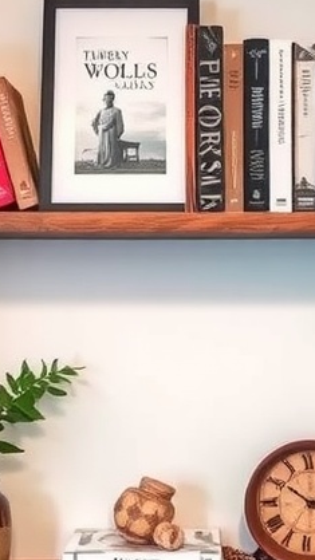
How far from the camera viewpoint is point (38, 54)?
1.72 metres

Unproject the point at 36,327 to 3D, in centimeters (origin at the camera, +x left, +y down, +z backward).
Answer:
(19, 8, -174)

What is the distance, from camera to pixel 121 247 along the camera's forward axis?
5.68 feet

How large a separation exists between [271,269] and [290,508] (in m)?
0.38

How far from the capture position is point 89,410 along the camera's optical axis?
174cm

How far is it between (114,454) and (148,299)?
0.26 m

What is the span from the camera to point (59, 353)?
1735mm

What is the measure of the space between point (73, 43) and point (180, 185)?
28 centimetres

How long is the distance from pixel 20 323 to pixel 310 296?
468 mm

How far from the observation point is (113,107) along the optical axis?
159 cm

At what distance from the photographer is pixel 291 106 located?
1.51 m

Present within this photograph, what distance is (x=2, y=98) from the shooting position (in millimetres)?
1532

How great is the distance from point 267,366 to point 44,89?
1.83 feet

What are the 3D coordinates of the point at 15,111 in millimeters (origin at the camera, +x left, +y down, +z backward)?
(202, -239, -1540)

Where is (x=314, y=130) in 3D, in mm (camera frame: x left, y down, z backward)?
(-220, -210, -1515)

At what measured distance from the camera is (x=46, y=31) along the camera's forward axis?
1633 millimetres

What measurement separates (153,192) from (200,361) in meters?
0.31

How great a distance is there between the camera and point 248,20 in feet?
5.64
